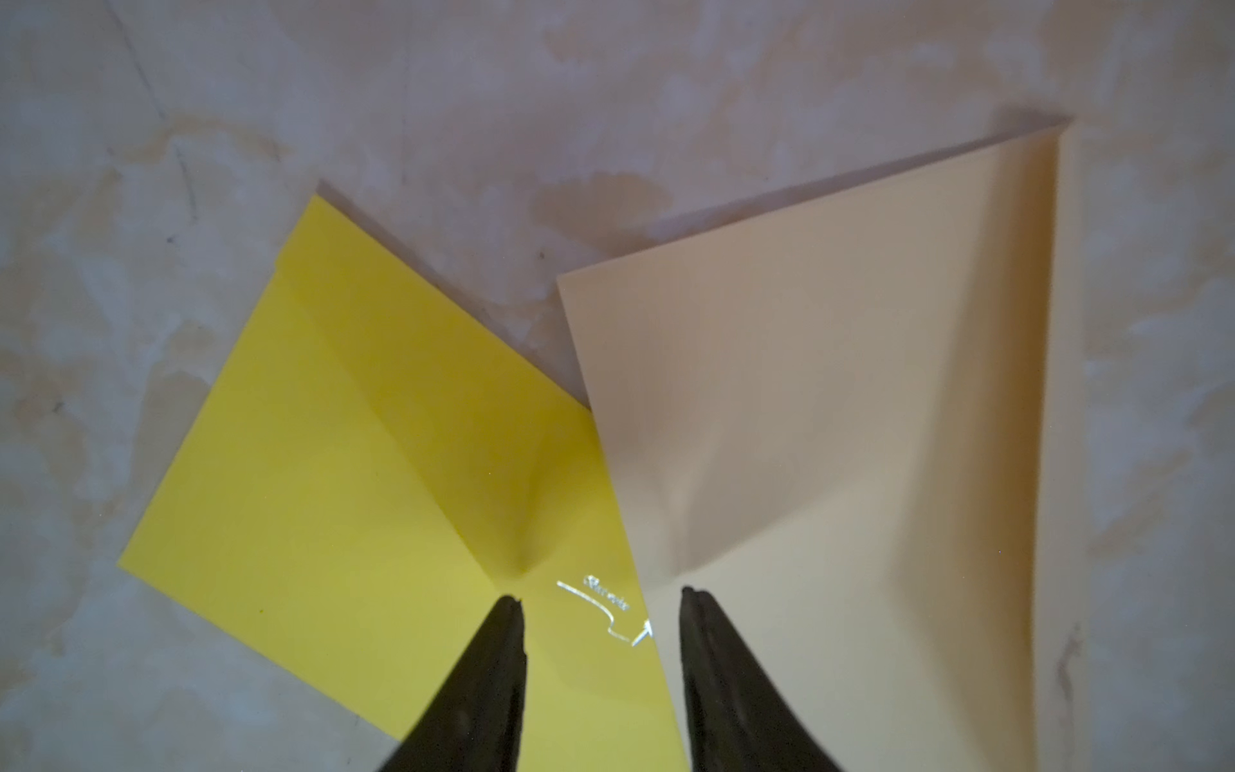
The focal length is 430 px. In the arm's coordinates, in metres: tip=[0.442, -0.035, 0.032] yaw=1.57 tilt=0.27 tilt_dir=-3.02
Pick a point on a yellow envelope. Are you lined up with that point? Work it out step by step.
Yellow envelope: pixel (348, 482)
Where the gripper would land: (607, 559)
Offset right in the image ≈ -0.067 m
Offset up in the image ≈ 0.020 m
Image right, in the arm's axes = (cos(yaw), sin(yaw)) = (cos(1.57), sin(1.57)) = (0.001, 1.000)
Image up, in the arm's axes = (-sin(yaw), cos(yaw)) = (-1.000, 0.001)
Move = offset right × image right + offset up × image up = -0.067 × (0.001, 1.000) + 0.020 × (-1.000, 0.001) = (-0.020, -0.067) m
Target = tip + move = (0.442, -0.035) + (-0.020, -0.067) = (0.422, -0.102) m
Distance to move = √((-0.020)² + (-0.067)²) = 0.070 m
Lined up (within 0.02 m)? 0.070 ≥ 0.02, so no
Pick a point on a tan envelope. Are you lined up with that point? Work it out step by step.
Tan envelope: pixel (834, 415)
Where the gripper would land: (607, 559)
Offset right in the image ≈ 0.054 m
Offset up in the image ≈ 0.039 m
Image right, in the arm's axes = (cos(yaw), sin(yaw)) = (cos(1.57), sin(1.57)) = (0.001, 1.000)
Image up, in the arm's axes = (-sin(yaw), cos(yaw)) = (-1.000, 0.001)
Move = offset right × image right + offset up × image up = 0.054 × (0.001, 1.000) + 0.039 × (-1.000, 0.001) = (-0.039, 0.054) m
Target = tip + move = (0.442, -0.035) + (-0.039, 0.054) = (0.403, 0.019) m
Distance to move = √((-0.039)² + 0.054²) = 0.067 m
Lined up (within 0.02 m)? 0.067 ≥ 0.02, so no
